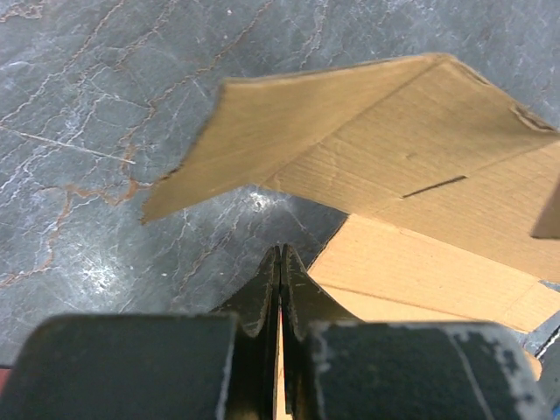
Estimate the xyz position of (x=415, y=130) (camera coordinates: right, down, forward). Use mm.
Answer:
(38, -23, 100)

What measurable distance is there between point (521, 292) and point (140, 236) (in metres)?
0.258

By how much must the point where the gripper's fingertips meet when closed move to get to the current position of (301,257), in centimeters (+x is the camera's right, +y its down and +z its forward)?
(1.2, 0.8, 5.2)

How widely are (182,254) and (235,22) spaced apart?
4.84 inches

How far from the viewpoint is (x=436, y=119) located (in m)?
0.094

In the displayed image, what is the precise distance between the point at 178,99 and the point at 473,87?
13.4 cm

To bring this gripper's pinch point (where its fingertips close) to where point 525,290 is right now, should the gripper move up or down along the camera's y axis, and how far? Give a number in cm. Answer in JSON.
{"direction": "down", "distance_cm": 3.8}

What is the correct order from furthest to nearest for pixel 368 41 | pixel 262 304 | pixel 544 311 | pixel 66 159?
1. pixel 544 311
2. pixel 368 41
3. pixel 66 159
4. pixel 262 304

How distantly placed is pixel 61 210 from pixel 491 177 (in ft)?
0.587

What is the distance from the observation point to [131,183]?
0.539 ft

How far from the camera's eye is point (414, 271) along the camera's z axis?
0.668ft

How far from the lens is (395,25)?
0.700 feet

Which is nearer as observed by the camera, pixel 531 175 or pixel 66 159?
pixel 531 175

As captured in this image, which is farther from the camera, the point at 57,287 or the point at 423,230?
the point at 423,230

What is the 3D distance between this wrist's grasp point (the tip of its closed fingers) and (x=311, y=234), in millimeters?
56

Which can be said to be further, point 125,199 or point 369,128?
point 125,199

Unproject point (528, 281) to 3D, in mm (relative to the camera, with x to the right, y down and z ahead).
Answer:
(172, 50, 240)

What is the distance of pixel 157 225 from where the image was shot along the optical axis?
17.0 centimetres

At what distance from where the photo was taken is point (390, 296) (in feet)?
0.684

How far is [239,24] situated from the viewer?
17.7cm

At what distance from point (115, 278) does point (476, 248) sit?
200 millimetres

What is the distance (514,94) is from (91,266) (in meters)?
0.304

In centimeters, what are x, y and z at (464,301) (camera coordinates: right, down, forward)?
(12.1, 6.1, 23.1)

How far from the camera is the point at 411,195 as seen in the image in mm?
144

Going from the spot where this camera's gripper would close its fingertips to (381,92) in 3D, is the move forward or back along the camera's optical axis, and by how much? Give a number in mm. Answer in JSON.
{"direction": "back", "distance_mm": 64}

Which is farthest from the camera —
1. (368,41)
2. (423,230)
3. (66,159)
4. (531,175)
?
(368,41)

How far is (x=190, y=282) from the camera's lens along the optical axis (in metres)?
0.178
